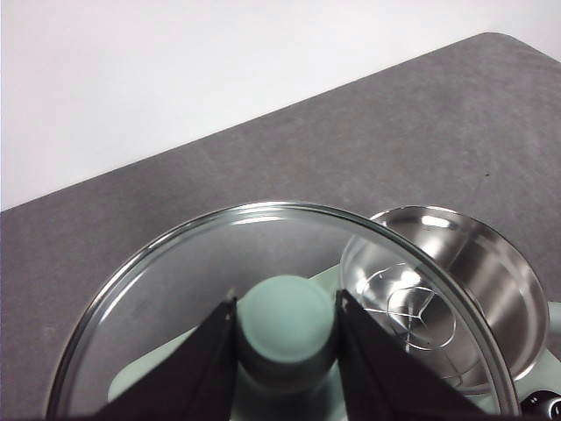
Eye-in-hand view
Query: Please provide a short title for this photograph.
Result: Glass Lid and Metal Bowl
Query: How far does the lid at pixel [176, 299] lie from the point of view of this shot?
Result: Approx. 169 millimeters.
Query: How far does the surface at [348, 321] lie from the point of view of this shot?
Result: Approx. 100 millimeters.
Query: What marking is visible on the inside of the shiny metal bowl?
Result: Thin, curved lines are visible on the inside of the bowl.
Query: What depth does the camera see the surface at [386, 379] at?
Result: Approx. 76 millimeters.
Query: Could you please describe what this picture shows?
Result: A clear, metal-rimmed lid with a rounded green knob is seen in the foreground, with a shiny metal bowl and pale green items behind it on a dark grey surface.
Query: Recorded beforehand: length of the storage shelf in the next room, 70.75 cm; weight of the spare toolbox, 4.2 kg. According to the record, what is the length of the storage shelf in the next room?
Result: 70.75 cm
